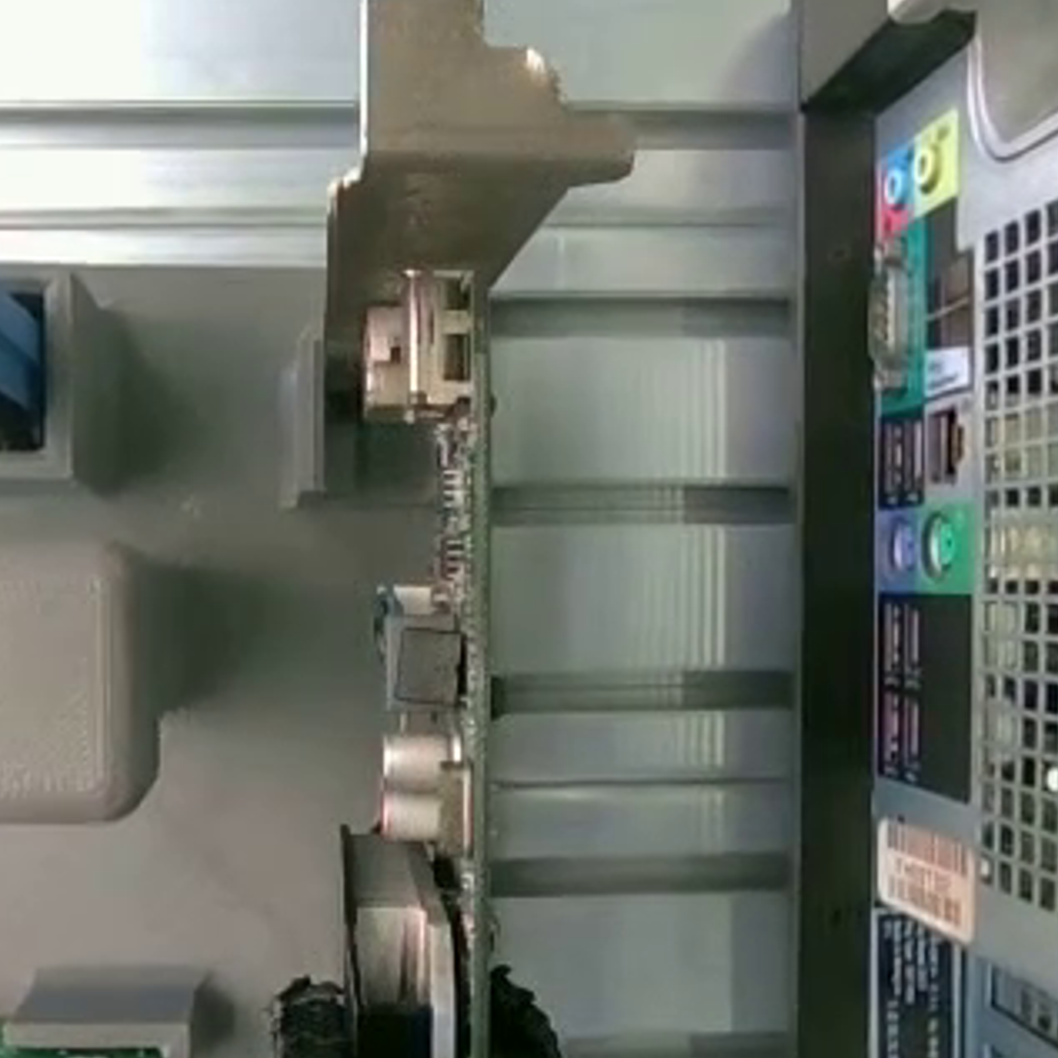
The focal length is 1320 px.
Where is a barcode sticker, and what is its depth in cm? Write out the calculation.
Location: (929, 872)
Opposite edges: (926, 829), (926, 922)
Span in pixels = 922 - 829 = 93 px
True span ~ 1.8 cm
Distance = focal length * true span / span in pixels = 1320 * 1.8 / 93 = 25.5 cm
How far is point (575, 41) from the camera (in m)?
0.277
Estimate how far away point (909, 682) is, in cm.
25.4
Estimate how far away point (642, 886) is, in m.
0.286
